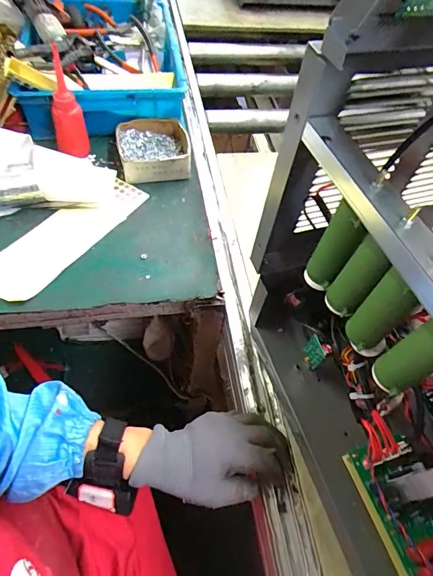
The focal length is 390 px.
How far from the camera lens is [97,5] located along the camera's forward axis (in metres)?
0.758

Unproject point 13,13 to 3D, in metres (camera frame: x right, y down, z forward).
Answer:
(-0.359, -0.488, 0.689)

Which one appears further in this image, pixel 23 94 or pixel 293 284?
pixel 23 94

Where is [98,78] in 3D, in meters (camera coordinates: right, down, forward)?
(-0.201, -0.357, 0.663)

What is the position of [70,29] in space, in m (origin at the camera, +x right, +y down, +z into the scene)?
(-0.260, -0.462, 0.695)

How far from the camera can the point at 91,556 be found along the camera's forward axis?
1.603 ft

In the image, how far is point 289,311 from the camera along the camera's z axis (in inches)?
18.88

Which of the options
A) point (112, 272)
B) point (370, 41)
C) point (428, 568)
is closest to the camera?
point (370, 41)

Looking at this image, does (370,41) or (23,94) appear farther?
(23,94)

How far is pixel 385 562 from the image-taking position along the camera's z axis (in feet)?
1.245

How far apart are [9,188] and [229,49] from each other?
716mm

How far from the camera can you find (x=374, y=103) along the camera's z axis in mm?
328

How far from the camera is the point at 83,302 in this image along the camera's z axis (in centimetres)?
48.1

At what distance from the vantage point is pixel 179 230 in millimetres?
570

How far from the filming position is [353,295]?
307 millimetres

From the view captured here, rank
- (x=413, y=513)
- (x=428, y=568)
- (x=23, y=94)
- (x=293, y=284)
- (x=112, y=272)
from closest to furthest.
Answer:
1. (x=428, y=568)
2. (x=413, y=513)
3. (x=293, y=284)
4. (x=112, y=272)
5. (x=23, y=94)

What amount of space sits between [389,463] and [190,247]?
0.356 m

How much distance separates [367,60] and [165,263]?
32.8 centimetres

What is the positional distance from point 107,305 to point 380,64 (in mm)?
376

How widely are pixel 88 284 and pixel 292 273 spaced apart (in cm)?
25.6

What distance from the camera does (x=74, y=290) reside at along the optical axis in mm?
489

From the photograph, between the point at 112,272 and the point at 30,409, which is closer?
the point at 30,409

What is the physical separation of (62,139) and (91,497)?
1.711 ft
